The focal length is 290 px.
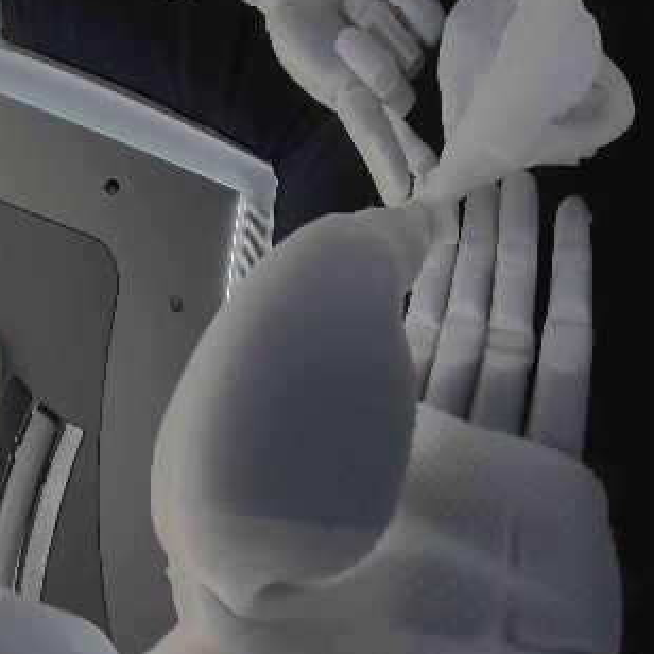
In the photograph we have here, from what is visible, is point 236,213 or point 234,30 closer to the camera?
point 234,30

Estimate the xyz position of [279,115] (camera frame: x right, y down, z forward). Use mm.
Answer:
(-275, -889, 1355)

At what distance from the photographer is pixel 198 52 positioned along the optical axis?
106.7cm

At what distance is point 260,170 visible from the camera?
157.5cm

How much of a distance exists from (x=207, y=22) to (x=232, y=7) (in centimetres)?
14.7

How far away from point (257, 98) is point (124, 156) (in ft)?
2.482

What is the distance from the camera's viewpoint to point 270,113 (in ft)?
4.427

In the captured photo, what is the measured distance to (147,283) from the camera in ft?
4.084

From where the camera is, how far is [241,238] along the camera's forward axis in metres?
1.497

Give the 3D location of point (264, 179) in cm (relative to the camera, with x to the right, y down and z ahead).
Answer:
(-38.2, -68.3, 158.4)

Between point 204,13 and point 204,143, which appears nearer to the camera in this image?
point 204,13

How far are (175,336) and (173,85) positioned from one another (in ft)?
3.505

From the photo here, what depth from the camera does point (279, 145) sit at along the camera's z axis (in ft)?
4.999

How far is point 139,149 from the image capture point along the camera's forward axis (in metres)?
1.232

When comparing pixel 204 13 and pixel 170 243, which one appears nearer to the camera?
pixel 204 13

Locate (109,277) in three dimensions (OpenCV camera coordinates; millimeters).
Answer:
(-1027, -143, 1144)

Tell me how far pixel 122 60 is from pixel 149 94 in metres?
0.234

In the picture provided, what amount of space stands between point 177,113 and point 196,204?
468 millimetres

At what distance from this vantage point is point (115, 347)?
113.5 centimetres

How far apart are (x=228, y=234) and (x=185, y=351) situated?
21.19 inches

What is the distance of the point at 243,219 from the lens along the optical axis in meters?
1.512
